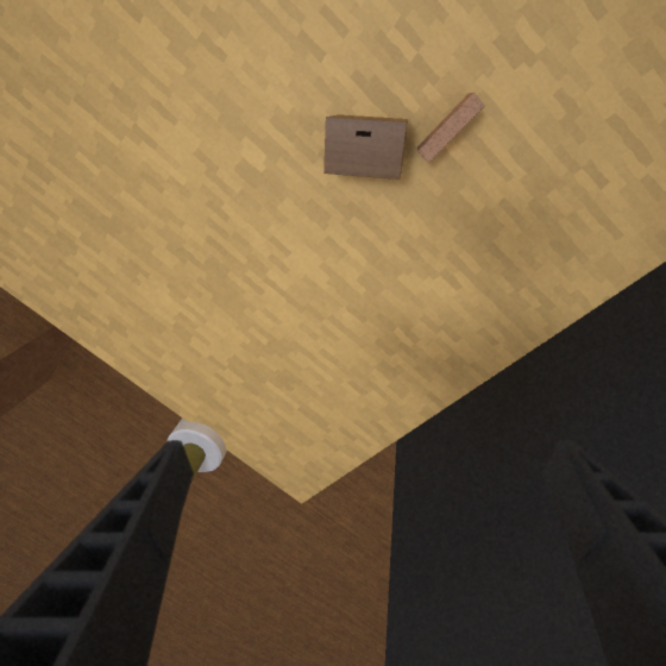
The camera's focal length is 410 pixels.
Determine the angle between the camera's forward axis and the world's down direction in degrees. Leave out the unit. 31
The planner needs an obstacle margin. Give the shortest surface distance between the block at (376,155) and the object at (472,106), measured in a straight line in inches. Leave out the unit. 0.5
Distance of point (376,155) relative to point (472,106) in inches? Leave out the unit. 3.4
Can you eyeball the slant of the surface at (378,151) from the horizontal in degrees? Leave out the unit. 0
